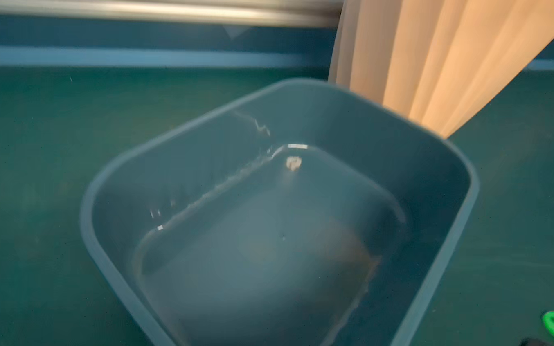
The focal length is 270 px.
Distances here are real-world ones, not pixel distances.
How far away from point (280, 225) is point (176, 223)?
0.258 feet

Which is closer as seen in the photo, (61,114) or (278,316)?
(278,316)

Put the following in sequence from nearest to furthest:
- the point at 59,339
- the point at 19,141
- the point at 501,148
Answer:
the point at 59,339, the point at 19,141, the point at 501,148

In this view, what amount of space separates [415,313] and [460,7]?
0.673ft

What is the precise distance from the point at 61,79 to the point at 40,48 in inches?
2.17

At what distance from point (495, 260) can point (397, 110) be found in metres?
0.14

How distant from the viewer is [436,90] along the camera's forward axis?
0.26 metres

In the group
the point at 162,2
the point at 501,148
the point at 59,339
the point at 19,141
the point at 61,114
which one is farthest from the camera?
the point at 501,148

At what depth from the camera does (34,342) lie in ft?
0.40

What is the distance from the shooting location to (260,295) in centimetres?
17.3

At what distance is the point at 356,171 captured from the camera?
27.1 centimetres

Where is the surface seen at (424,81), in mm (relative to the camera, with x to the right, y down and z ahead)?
(120, -71, 261)

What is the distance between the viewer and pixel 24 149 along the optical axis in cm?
20.4

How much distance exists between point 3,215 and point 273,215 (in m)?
0.20

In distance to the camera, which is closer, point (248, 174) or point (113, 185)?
point (113, 185)

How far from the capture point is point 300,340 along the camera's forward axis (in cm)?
16.2

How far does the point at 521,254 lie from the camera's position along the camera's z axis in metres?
0.26

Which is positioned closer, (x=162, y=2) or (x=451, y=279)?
(x=451, y=279)

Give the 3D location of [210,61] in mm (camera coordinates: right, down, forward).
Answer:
(-92, -139, 371)

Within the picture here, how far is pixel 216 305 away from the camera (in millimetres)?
161

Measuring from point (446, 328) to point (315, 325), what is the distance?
88 millimetres

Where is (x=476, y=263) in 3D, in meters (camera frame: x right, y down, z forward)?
(0.151, 0.068, 0.238)

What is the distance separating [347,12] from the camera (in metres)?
0.29
